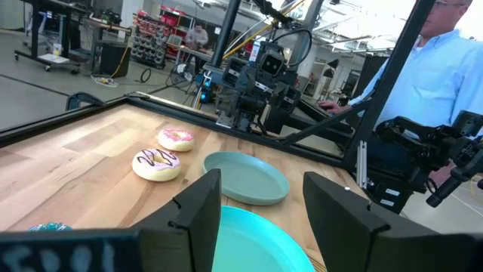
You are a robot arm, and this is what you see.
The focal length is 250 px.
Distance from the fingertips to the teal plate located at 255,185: 394 mm.
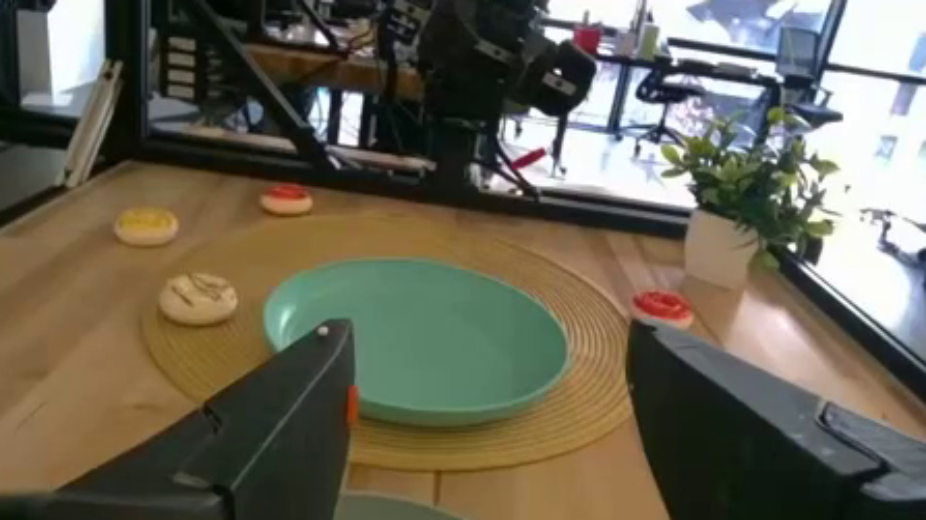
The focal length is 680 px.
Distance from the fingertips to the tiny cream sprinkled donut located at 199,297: 390 mm.
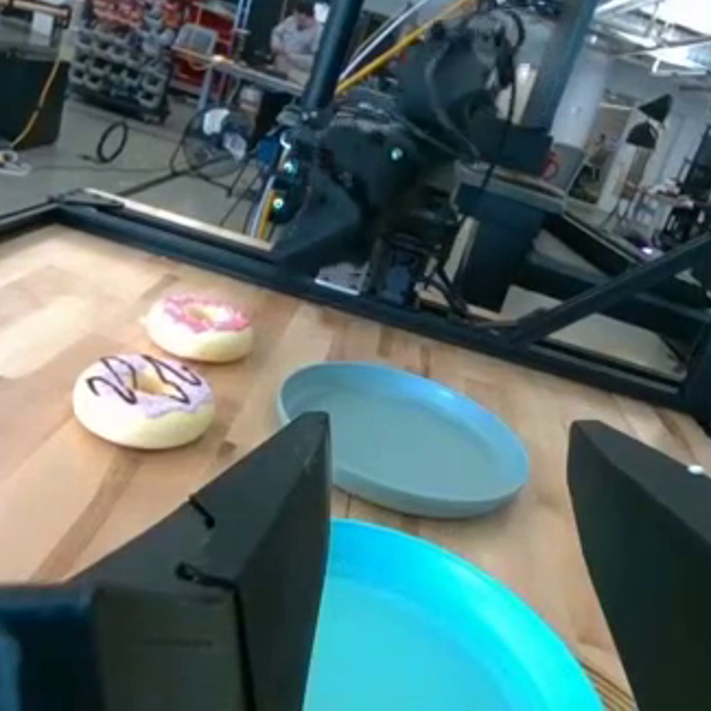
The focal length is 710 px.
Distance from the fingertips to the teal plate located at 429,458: 397 mm.
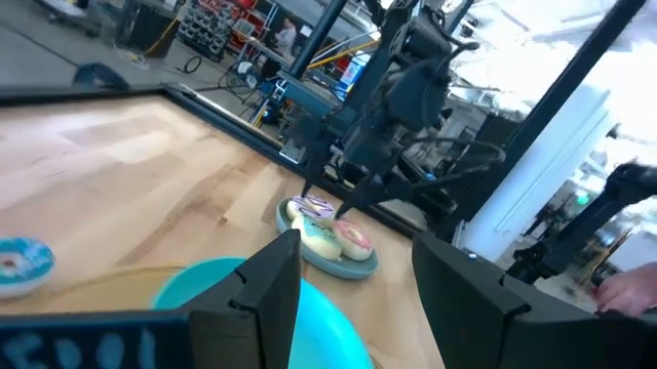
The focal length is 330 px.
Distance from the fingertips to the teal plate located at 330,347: 253 mm.
